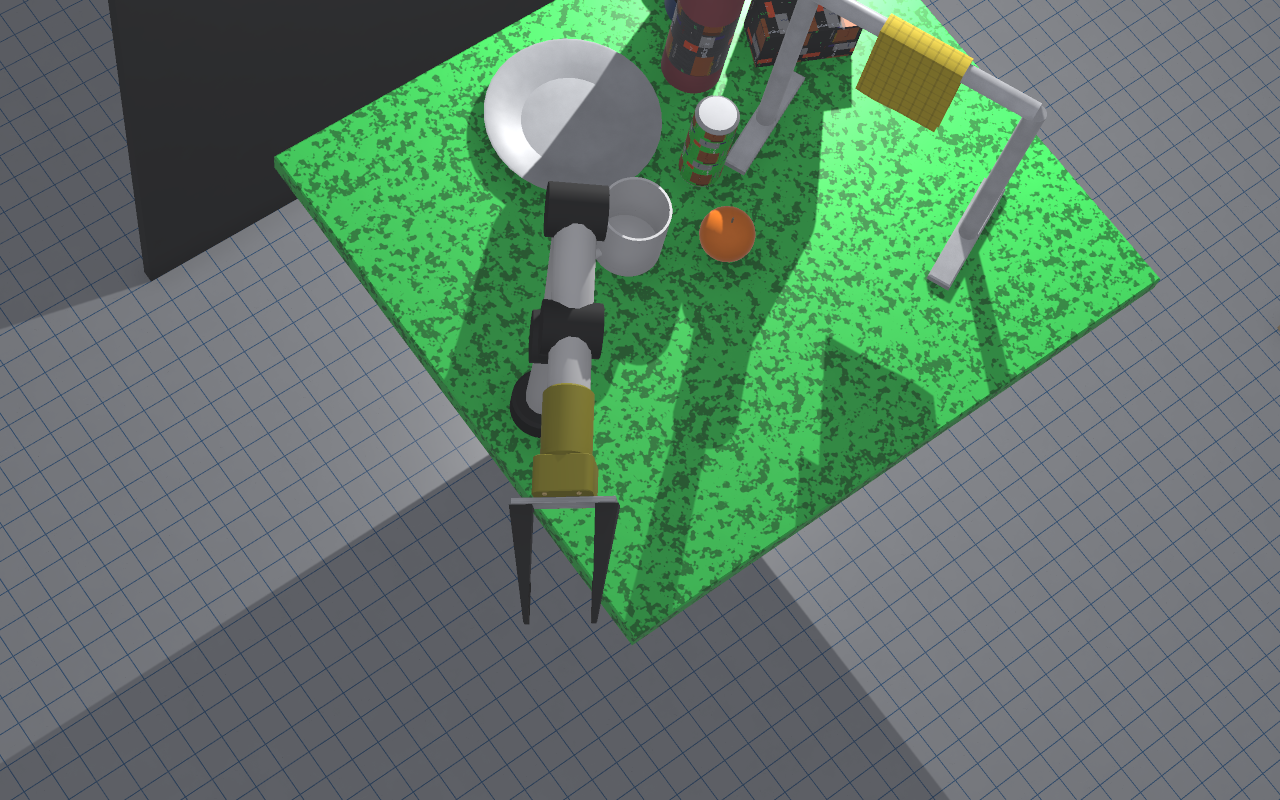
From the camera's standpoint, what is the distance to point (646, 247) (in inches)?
104.10

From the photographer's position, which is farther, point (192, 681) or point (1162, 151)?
point (1162, 151)

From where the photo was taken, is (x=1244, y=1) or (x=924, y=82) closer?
(x=924, y=82)

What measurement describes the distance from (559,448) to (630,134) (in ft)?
2.097

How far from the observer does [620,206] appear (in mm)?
2712

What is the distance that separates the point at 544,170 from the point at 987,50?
4.951 feet

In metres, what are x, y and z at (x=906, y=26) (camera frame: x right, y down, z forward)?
(0.294, -0.412, 2.529)

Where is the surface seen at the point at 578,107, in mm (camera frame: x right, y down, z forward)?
(-75, -355, 2784)

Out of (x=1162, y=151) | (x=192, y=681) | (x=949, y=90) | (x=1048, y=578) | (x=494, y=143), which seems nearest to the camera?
(x=949, y=90)

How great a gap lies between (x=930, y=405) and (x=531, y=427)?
0.477m

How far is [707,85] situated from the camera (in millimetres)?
2810

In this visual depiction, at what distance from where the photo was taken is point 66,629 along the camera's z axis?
3.388 m

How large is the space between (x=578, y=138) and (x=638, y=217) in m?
0.126

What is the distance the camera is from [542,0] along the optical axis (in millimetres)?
3692

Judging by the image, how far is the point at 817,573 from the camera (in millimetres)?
3586

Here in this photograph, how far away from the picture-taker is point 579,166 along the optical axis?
275.2cm

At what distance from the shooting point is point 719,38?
2.709 metres
